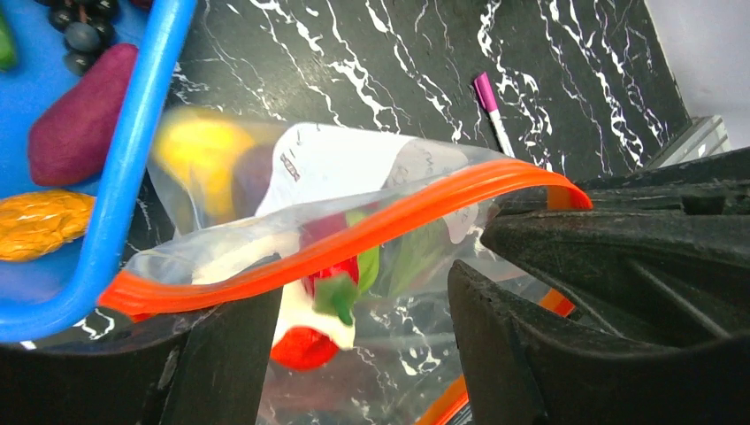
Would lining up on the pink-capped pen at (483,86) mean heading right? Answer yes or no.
Yes
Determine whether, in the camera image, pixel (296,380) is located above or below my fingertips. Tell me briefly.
Pixel (296,380) appears below the fingertips in the camera image.
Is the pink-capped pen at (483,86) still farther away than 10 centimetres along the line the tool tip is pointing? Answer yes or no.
Yes
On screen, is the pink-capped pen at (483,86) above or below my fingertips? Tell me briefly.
The pink-capped pen at (483,86) appears above the fingertips in the photo.
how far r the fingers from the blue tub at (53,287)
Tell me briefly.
Looks like 19.2 centimetres.
